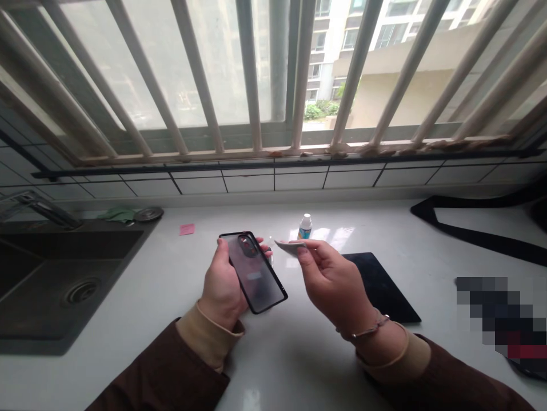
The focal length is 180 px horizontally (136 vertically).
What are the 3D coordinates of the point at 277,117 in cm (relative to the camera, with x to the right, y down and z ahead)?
(0.9, -33.9, 54.0)

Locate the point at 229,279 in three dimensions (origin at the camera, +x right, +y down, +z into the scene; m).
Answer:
(-0.062, 0.139, 0.253)

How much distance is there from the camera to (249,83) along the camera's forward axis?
1.200 feet

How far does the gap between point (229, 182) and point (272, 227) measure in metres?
0.24

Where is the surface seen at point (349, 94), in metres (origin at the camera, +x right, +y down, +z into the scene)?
(0.154, -0.303, 0.397)

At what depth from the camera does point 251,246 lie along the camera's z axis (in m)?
0.35

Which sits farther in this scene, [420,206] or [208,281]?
[420,206]

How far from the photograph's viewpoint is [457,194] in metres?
0.61

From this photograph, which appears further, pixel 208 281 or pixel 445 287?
pixel 445 287

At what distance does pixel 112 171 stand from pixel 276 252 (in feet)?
1.80

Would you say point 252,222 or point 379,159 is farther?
point 252,222

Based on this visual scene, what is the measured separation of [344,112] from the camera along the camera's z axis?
42.6 cm

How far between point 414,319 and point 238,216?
1.653ft

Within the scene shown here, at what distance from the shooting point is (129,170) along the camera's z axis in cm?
48.8

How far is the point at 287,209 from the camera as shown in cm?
59.8

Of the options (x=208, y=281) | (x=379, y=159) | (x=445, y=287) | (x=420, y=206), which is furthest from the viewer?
(x=420, y=206)

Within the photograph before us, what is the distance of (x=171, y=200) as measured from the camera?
579 mm

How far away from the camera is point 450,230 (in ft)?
1.69

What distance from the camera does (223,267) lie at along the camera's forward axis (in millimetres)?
259

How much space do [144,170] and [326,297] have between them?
580mm

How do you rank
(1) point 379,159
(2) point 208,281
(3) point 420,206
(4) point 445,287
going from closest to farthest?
(2) point 208,281
(4) point 445,287
(1) point 379,159
(3) point 420,206

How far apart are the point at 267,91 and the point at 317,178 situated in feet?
1.12

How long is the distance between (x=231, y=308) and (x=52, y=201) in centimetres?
76.4
